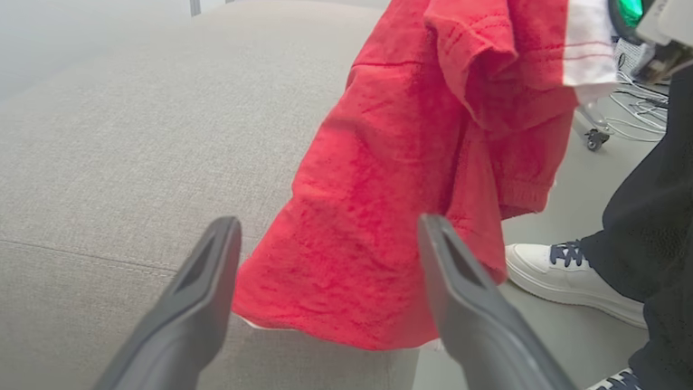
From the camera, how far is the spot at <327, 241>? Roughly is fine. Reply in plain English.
In camera coordinates, the spot at <327, 241> has a depth of 0.25 m.
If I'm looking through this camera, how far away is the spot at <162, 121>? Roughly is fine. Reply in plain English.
The spot at <162, 121> appears at a camera distance of 0.45 m.
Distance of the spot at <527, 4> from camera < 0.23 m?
yes
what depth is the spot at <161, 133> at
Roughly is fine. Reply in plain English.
The estimated depth of the spot at <161, 133> from the camera is 0.43 m.
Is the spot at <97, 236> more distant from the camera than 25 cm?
yes
